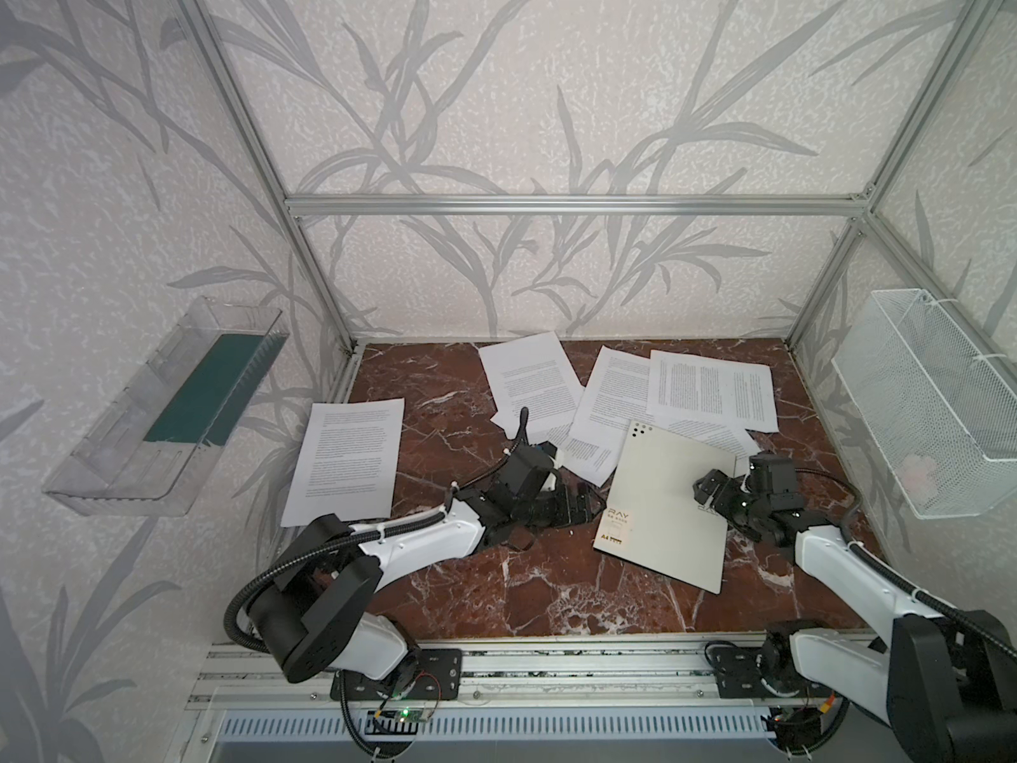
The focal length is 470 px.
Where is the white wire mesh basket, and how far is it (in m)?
(940, 439), 0.800 m
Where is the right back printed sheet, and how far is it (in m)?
(739, 394), 1.138 m
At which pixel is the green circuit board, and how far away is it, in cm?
(406, 715), 72.0 cm
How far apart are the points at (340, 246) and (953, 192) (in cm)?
118.5
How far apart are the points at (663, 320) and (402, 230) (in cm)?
68.1
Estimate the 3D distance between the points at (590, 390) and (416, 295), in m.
0.493
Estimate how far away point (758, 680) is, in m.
0.747
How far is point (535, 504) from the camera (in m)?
0.735
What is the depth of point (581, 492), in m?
0.771
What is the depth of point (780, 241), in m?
1.065
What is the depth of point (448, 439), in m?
1.046
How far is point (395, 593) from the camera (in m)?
0.836
